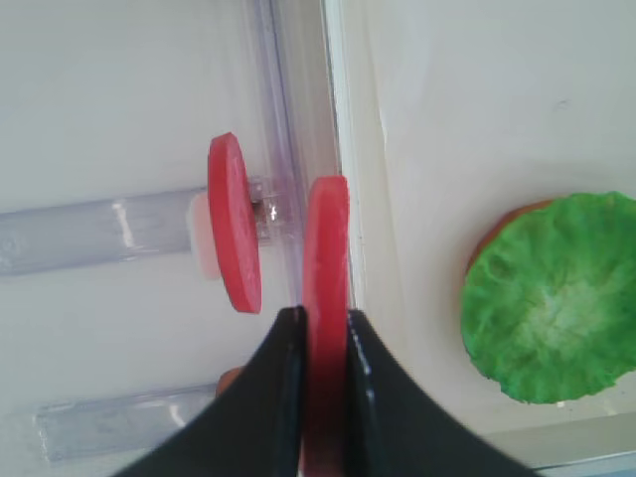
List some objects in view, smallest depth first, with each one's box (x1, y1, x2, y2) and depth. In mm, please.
- red flat object: [301, 176, 349, 477]; 96 mm
- red flat object: [208, 133, 261, 313]; 178 mm
- brown round object: [466, 200, 553, 272]; 258 mm
- clear plastic strip: [0, 180, 272, 276]; 258 mm
- clear plastic strip: [35, 385, 216, 463]; 283 mm

